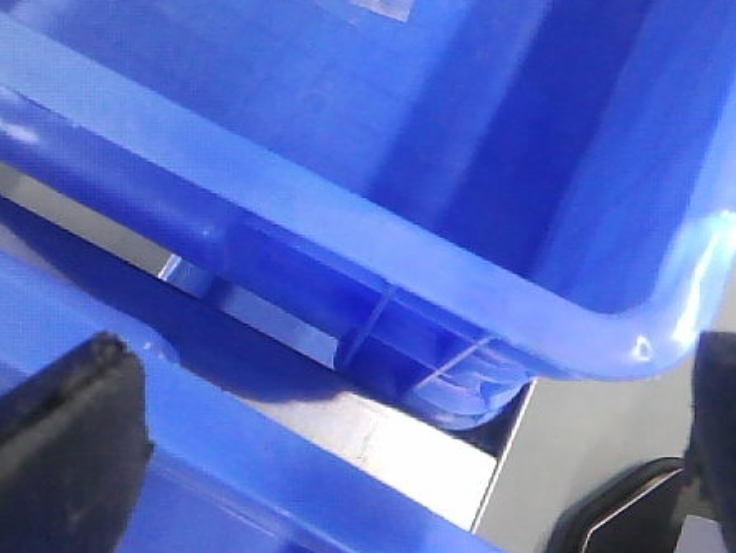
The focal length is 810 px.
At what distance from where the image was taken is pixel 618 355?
0.622 ft

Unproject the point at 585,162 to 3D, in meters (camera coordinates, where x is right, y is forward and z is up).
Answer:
(0.106, 0.390, 0.055)

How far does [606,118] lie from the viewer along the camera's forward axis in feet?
1.310

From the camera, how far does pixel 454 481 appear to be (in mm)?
323

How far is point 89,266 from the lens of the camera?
1.120ft

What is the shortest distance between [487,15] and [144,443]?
1.148 feet

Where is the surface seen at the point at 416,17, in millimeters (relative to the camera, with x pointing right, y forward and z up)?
(25, 410, 134)

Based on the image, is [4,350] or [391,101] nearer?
[4,350]

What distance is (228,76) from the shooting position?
14.99 inches

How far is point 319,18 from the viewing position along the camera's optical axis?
40.0 cm

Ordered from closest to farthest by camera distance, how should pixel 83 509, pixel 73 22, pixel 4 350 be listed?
pixel 83 509
pixel 4 350
pixel 73 22

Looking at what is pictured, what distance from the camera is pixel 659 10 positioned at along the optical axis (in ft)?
1.308

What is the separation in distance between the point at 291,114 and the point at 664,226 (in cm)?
21.3

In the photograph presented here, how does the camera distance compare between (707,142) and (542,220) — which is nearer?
(707,142)

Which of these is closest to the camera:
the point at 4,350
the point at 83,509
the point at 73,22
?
the point at 83,509

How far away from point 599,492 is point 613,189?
3.817 ft

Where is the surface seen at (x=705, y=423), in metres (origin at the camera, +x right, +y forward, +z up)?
(0.046, 0.112, -0.020)

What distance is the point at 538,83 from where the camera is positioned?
1.336 ft

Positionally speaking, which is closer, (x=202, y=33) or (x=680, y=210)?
(x=680, y=210)

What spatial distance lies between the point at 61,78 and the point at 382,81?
21.7 cm

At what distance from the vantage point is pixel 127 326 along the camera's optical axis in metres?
0.194

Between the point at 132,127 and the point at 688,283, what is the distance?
14.0 centimetres

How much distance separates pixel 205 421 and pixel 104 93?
0.275 ft
